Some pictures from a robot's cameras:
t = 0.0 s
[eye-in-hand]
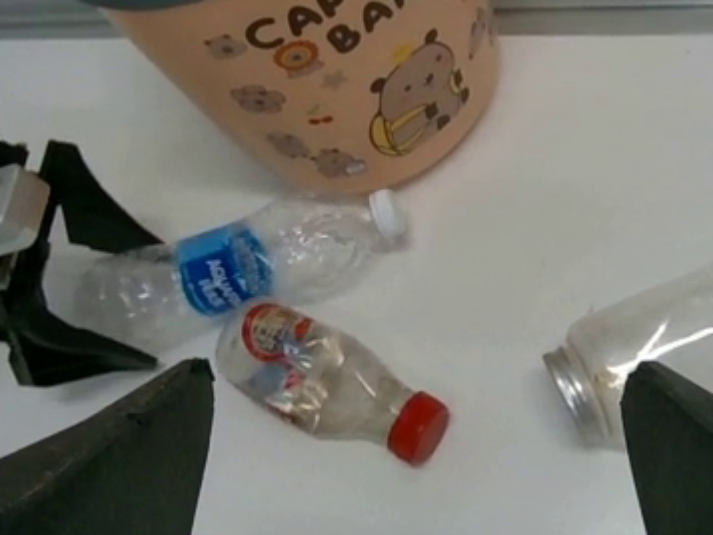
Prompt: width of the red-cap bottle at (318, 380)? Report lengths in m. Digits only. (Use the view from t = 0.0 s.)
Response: 0.064

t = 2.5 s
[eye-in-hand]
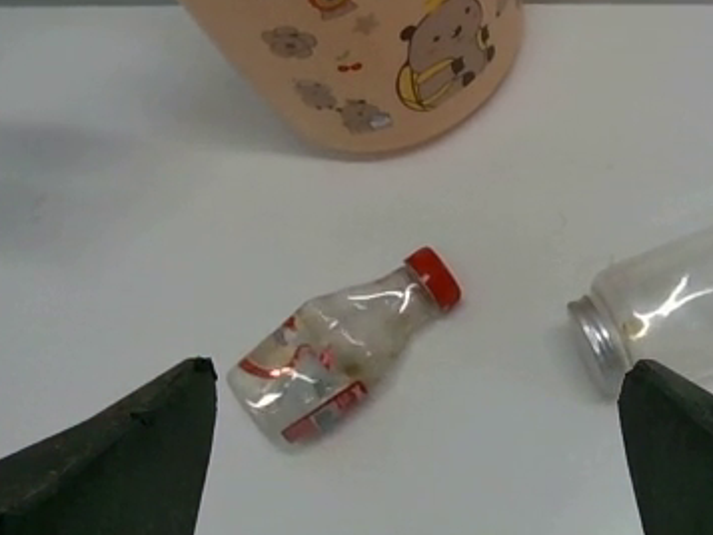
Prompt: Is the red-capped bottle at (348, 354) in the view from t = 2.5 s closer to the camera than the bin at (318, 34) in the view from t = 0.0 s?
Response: no

